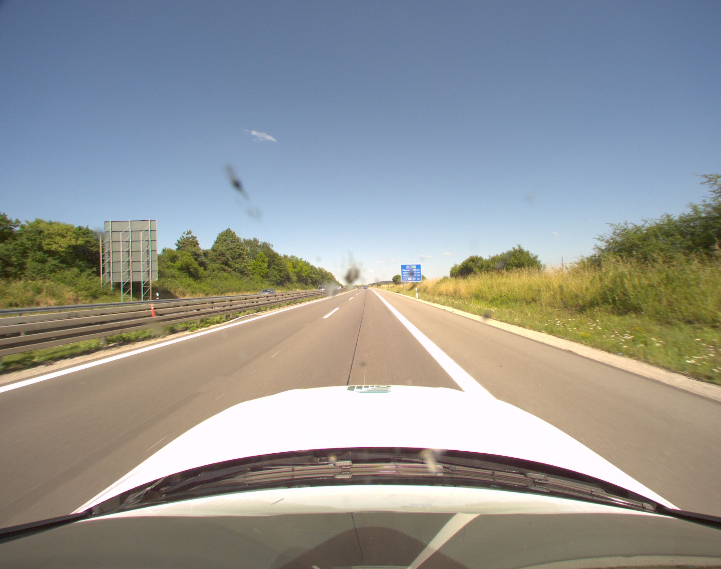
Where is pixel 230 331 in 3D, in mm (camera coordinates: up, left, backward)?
(-1714, 4868, -9733)

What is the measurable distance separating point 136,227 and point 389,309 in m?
27.2

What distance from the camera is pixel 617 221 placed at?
12.9m

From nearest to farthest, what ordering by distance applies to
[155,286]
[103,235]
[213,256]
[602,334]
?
[602,334], [103,235], [155,286], [213,256]

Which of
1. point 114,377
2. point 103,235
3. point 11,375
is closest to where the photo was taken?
point 114,377

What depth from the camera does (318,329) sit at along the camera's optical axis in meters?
9.37

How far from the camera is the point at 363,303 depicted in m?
21.7

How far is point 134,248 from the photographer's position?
26603mm

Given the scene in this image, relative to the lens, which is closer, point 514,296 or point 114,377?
point 114,377

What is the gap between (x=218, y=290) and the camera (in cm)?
4405

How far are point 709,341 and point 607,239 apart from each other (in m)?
8.72

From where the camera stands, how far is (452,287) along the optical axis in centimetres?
2452

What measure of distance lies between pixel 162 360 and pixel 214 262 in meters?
53.5

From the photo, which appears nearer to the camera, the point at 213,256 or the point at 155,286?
the point at 155,286

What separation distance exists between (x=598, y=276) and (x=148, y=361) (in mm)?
14710

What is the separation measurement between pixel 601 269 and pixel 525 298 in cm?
322

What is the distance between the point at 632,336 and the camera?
6.89 m

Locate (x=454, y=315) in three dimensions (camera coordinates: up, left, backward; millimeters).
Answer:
(-1473, -4084, -12325)

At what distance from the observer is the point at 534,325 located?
9.21 m

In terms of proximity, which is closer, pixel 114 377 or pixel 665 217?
pixel 114 377

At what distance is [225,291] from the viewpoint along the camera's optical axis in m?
46.2

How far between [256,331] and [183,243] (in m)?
44.5

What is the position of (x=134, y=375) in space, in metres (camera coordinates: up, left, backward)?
(-1.63, 4.13, -4.83)
